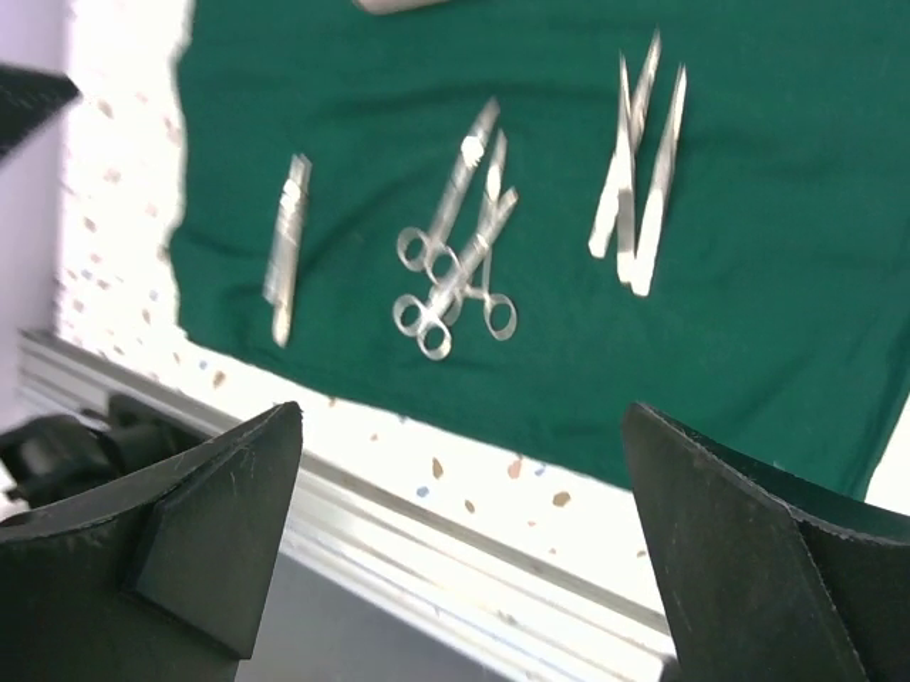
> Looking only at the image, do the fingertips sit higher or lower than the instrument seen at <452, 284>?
In the image, the fingertips appear lower than the instrument seen at <452, 284>.
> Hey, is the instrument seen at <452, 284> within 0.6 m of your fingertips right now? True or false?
True
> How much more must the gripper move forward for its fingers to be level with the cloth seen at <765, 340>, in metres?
0.132 m in the pointing direction.
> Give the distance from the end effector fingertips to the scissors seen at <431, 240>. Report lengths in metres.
Around 0.292 m, I'd say.
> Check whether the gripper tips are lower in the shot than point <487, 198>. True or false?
True.
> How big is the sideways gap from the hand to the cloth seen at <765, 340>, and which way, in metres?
Roughly 0.177 m to the right for the cloth seen at <765, 340>.
